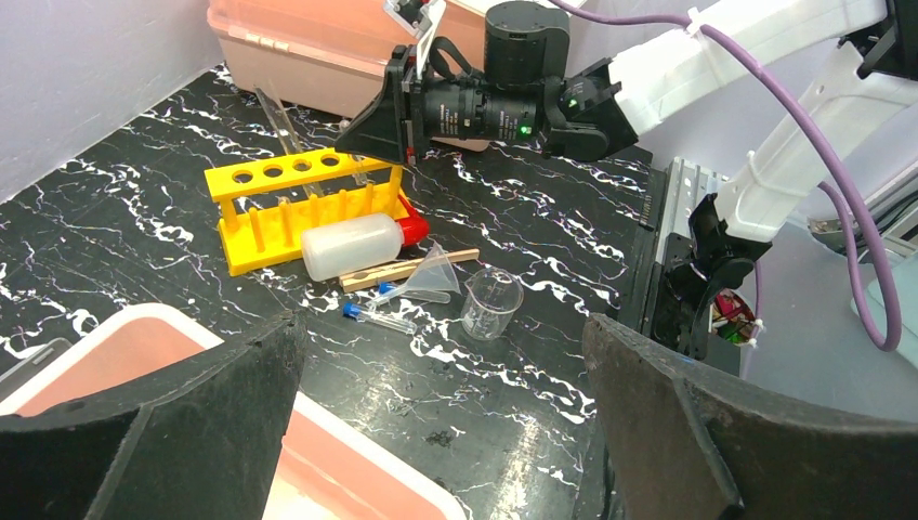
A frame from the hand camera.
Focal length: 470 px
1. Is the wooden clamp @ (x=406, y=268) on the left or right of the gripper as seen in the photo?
left
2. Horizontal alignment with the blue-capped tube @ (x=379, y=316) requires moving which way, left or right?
left
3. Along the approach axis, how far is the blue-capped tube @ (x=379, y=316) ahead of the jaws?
around 0.210 m
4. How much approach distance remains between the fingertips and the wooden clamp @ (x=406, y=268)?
around 0.271 m
